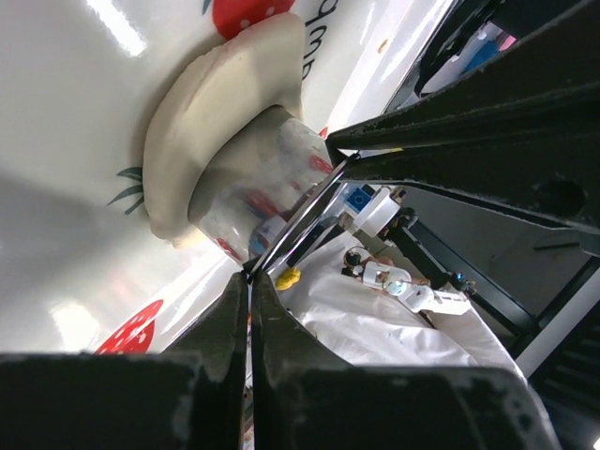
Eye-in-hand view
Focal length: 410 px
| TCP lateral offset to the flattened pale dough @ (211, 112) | left 0.008 meters |
